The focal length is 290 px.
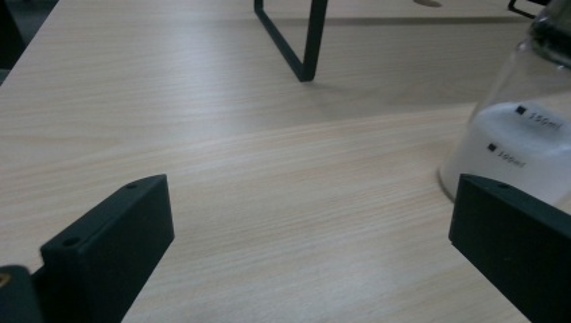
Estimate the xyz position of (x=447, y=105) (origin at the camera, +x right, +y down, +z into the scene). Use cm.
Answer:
(14.0, -4.8, 25.0)

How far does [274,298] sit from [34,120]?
0.639 ft

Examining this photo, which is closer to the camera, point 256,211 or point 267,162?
point 256,211

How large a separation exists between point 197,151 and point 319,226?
9.0cm

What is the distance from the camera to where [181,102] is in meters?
0.220

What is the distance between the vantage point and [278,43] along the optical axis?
0.308 metres

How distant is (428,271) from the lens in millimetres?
139

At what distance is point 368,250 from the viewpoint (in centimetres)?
14.5

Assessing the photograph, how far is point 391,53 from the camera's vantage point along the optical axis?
0.321m

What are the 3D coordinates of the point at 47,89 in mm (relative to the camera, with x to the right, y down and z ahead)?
(-178, -54, 218)

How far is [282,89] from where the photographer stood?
0.246 meters

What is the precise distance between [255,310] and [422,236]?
93 millimetres

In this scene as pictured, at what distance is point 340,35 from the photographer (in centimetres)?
34.4

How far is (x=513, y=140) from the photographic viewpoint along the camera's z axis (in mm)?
143

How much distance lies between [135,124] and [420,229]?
0.623 feet

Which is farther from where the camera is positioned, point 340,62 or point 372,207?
point 340,62

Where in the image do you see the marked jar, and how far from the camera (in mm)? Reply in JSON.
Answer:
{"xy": [523, 144], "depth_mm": 140}
